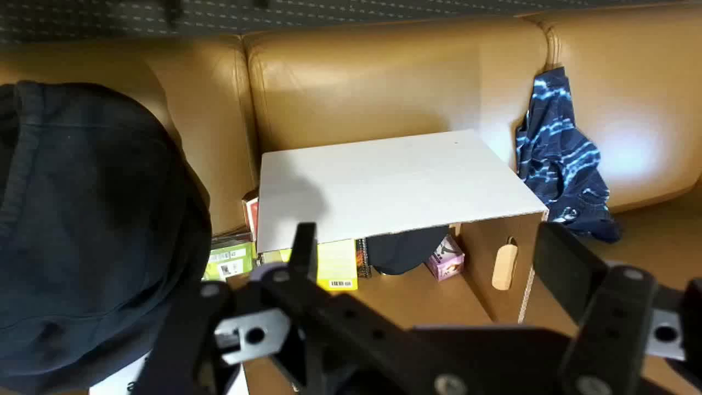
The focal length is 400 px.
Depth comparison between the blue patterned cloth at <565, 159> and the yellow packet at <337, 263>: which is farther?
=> blue patterned cloth
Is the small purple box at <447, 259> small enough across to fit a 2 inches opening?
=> No.
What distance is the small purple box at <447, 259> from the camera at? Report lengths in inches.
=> 32.4
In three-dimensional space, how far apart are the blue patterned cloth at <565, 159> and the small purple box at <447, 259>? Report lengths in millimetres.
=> 347
